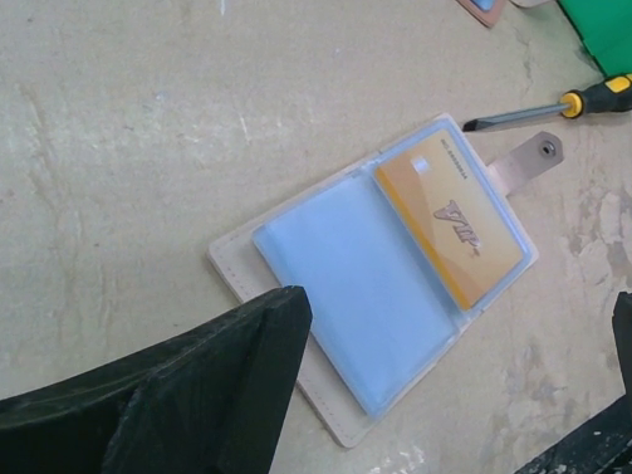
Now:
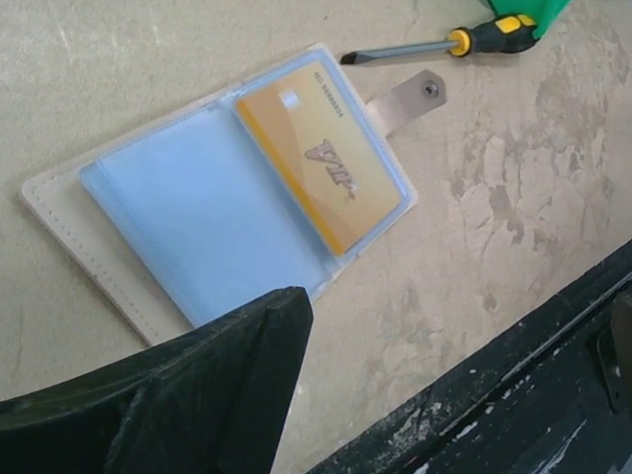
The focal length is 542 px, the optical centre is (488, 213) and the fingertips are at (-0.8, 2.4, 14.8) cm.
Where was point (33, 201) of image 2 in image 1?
[217, 260]
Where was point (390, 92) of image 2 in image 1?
[508, 154]
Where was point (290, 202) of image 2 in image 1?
[421, 259]
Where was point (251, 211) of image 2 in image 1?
[388, 268]
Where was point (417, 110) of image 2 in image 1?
[535, 170]
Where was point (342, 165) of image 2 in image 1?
[467, 224]
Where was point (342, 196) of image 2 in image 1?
[468, 253]
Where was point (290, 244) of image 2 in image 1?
[422, 299]
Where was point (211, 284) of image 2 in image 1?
[355, 337]
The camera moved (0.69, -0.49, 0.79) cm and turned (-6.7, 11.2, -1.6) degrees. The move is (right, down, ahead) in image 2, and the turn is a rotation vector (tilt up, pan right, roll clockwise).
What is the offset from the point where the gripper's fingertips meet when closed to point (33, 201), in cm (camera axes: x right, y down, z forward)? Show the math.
In image 1: (217, 260)
Lens distortion: too large to triangulate
Depth ≈ 18.2 cm
Right of the camera ≈ -15.5 cm
Down from the camera ≈ -0.4 cm
From the fingertips = (right, down, depth) − fingertips = (-15.5, -0.4, 18.2) − (-0.8, 2.4, 14.8) = (-14.7, -2.8, 3.4) cm
Between the fingers? no
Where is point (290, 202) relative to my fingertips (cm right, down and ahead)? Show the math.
In image 1: (421, 259)
Lens distortion: small, but the shift is too small to rely on once the turn is undone
Depth ≈ 25.1 cm
Right of the camera = (x − centre x) × depth / focal length = (290 − 488) × 25.1 / 542 = -9.2 cm
Down from the camera = (y − centre y) × depth / focal length = (202 − 213) × 25.1 / 542 = -0.5 cm
From the fingertips = (right, down, depth) − fingertips = (-9.2, -0.5, 25.1) − (-0.8, 2.4, 14.8) = (-8.4, -2.9, 10.3) cm
Between the fingers? no
